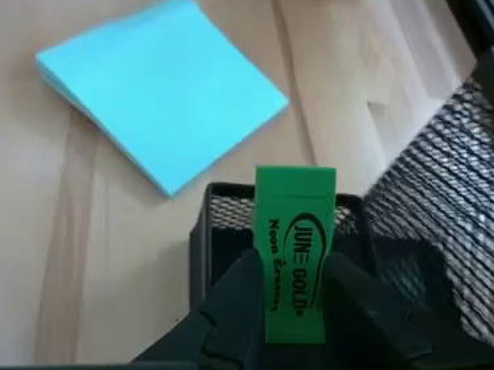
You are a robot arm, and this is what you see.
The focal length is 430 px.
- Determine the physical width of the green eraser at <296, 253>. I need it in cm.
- About 1.7 cm.
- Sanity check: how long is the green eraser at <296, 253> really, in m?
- Approximately 0.045 m.
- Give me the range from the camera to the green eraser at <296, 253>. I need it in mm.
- About 103 mm from the camera.
